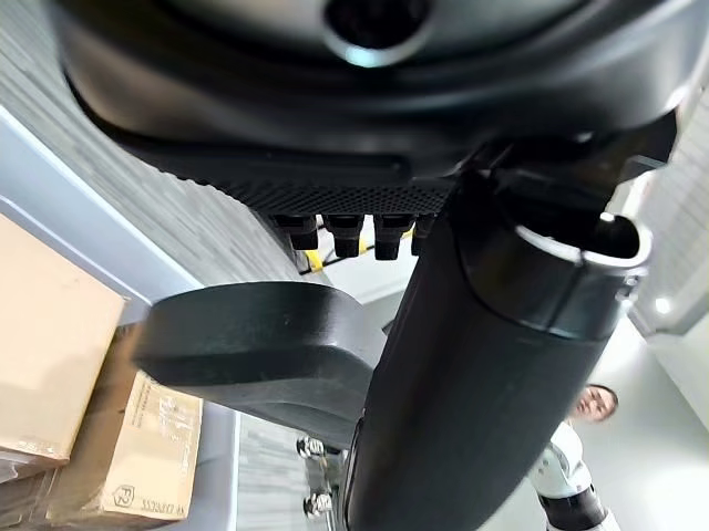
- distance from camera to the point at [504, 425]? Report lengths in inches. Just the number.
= 2.8
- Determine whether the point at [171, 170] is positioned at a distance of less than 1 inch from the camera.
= No
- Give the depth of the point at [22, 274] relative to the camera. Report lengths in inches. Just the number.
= 15.4
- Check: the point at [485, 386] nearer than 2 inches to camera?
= No
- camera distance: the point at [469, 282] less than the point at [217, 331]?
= Yes
